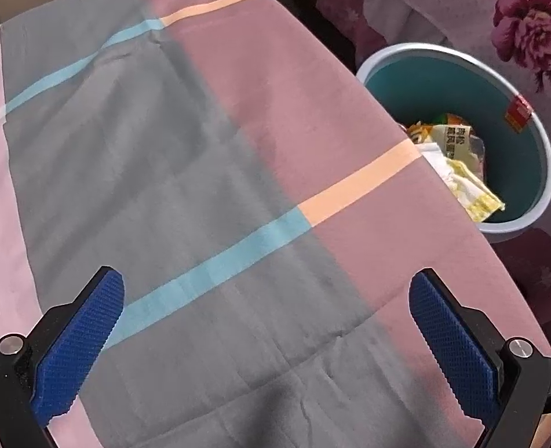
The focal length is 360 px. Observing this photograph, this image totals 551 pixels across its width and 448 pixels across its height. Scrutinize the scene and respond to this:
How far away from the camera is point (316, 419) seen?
157 mm

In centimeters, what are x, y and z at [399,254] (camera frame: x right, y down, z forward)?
(6.9, 1.8, 19.2)

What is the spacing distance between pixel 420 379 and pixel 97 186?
8.47 inches

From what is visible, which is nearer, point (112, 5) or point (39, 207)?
point (39, 207)

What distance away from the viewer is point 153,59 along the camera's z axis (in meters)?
0.238

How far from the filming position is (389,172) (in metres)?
0.212

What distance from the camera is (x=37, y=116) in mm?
216

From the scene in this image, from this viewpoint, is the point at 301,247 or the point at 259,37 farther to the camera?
the point at 259,37

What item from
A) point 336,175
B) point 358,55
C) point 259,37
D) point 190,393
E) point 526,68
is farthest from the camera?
point 358,55

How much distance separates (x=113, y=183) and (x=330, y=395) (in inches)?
6.71

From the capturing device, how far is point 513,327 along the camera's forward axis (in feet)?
0.579

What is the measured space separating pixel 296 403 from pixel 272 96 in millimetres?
188

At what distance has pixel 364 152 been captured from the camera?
0.711 feet

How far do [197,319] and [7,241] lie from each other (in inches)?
5.21

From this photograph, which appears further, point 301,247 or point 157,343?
point 301,247

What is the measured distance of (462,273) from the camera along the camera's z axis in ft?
0.619

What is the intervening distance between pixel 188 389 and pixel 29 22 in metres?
0.370

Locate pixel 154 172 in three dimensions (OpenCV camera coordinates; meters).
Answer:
(-0.073, -0.029, 0.203)

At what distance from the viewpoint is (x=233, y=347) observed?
169 mm

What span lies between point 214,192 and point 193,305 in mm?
65

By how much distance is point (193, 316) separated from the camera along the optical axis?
0.174 metres

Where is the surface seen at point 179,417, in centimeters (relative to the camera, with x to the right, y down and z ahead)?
(-4.6, 9.7, 15.4)

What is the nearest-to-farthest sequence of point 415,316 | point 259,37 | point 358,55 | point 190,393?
1. point 415,316
2. point 190,393
3. point 259,37
4. point 358,55
